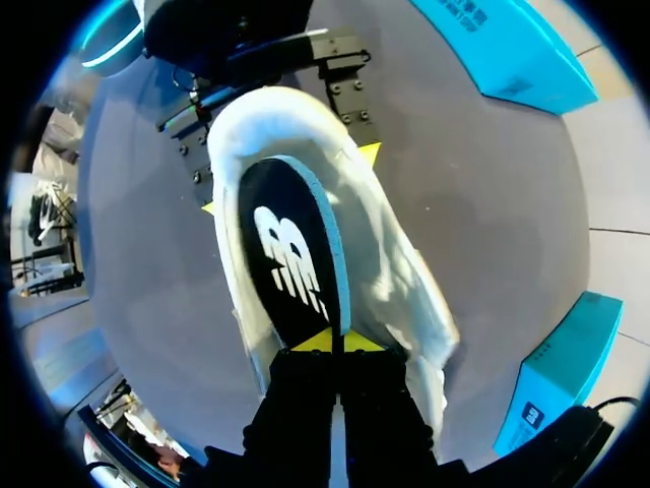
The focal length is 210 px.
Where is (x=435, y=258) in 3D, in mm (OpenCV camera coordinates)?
(90, 8, 186)

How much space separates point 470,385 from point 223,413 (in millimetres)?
331

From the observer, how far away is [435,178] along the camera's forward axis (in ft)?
0.59

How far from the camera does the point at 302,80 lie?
159 mm

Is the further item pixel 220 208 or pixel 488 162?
pixel 488 162

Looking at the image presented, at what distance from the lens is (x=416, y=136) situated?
174mm

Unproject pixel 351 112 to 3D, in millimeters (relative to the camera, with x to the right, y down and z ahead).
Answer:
(7, -81, 107)

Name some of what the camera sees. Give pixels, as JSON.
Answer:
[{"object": "black insole", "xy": [288, 264]}]

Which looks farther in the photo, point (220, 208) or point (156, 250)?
point (156, 250)

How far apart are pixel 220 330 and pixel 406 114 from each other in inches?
10.93

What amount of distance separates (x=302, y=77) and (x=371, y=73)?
0.07m

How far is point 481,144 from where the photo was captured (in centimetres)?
18.1

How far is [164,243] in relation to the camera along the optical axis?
162 mm

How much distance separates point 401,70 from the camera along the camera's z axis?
166 mm

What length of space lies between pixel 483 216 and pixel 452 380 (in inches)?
7.93

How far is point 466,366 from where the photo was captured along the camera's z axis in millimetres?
205

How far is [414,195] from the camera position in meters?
0.18

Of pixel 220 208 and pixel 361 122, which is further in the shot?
pixel 361 122
